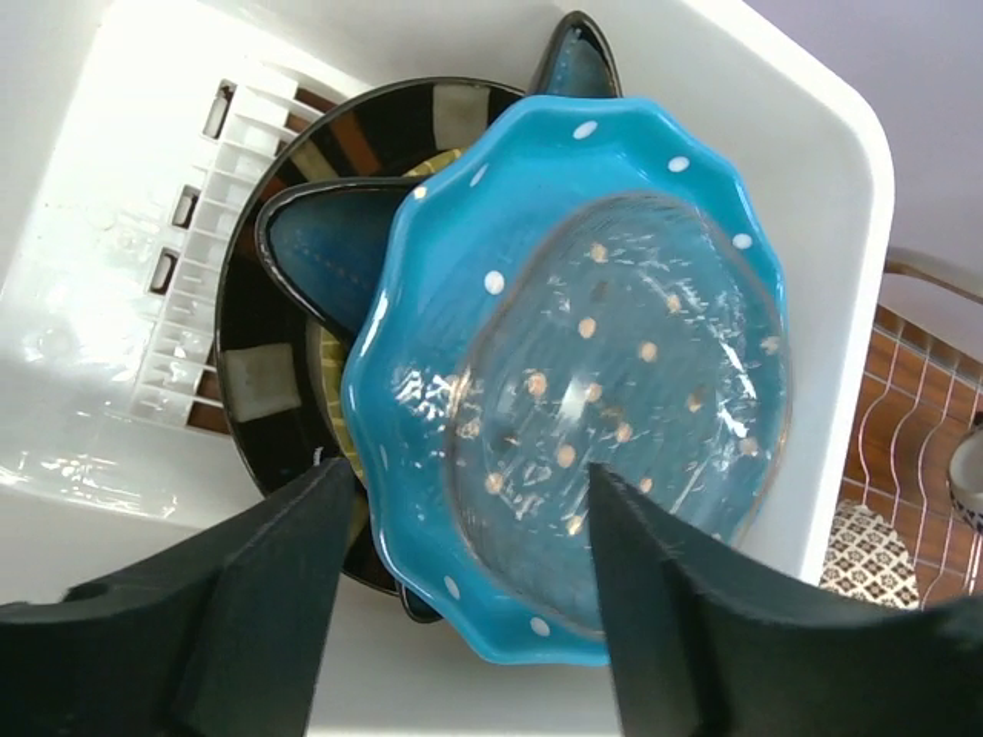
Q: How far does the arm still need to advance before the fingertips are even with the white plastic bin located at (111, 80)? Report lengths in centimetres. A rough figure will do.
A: That'd be 19cm.
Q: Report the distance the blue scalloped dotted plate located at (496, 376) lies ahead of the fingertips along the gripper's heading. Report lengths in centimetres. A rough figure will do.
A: Still 5cm.
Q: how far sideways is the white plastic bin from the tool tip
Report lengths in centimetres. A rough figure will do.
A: 16cm left.
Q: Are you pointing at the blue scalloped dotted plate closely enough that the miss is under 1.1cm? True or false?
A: false
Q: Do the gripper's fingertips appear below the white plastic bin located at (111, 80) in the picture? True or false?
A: True.
